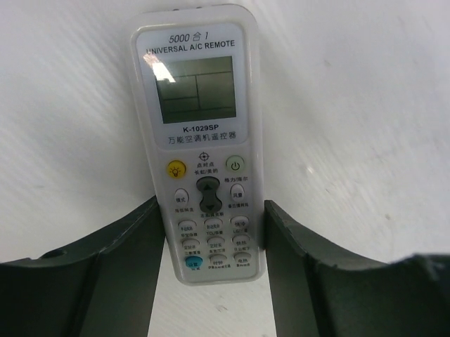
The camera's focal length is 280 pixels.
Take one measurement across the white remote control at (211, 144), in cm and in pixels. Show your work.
True size ~ 4.7 cm
Edges: (146, 147), (261, 142)
Size in pixels = sqrt((261 - 146)**2 + (147 - 142)**2) = 115 px
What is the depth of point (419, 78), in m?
0.136
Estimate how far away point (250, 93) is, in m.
0.105
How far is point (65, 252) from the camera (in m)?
0.076
